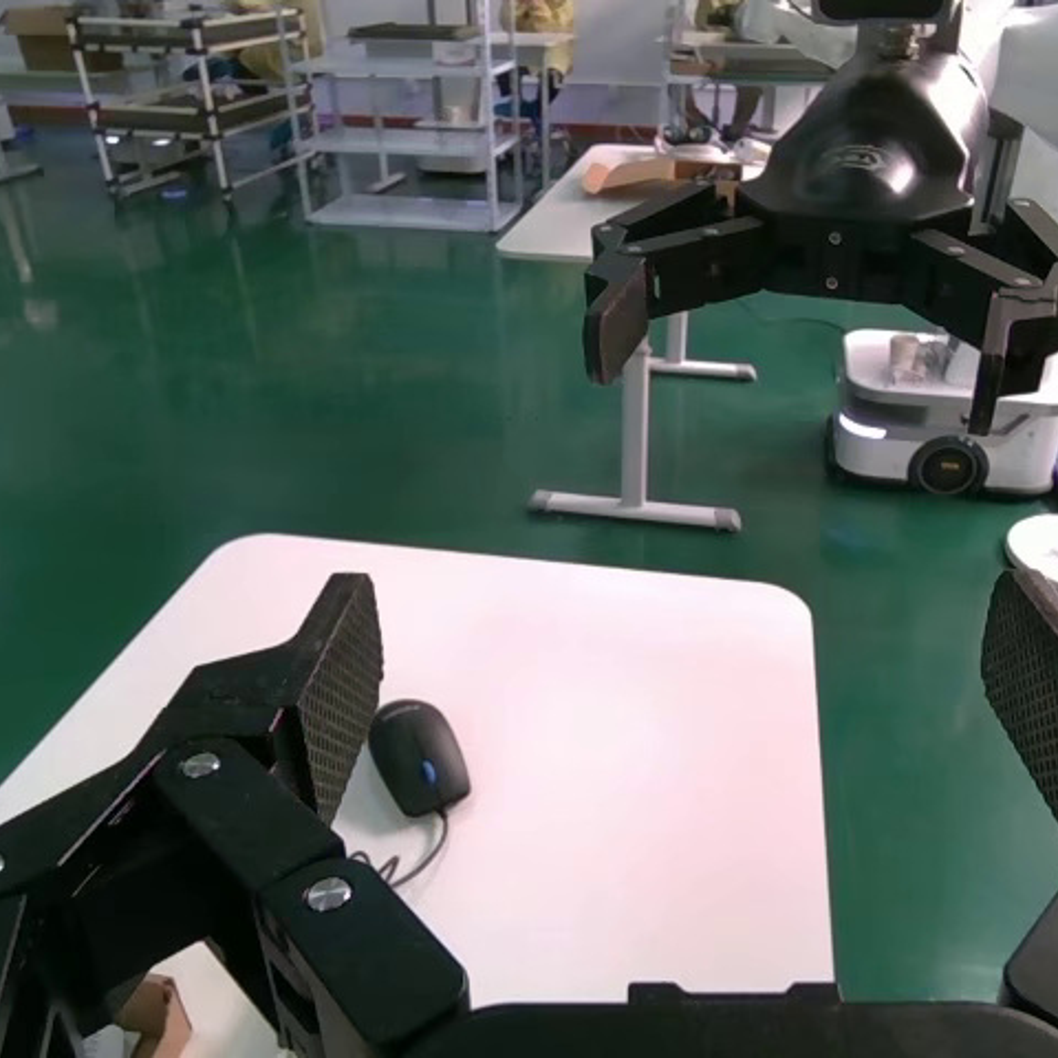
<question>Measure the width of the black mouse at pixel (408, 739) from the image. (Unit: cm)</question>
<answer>5.4 centimeters.</answer>
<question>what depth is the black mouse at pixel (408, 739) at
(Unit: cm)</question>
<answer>62.5 centimeters.</answer>
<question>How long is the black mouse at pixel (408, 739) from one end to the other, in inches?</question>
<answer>3.0 inches.</answer>
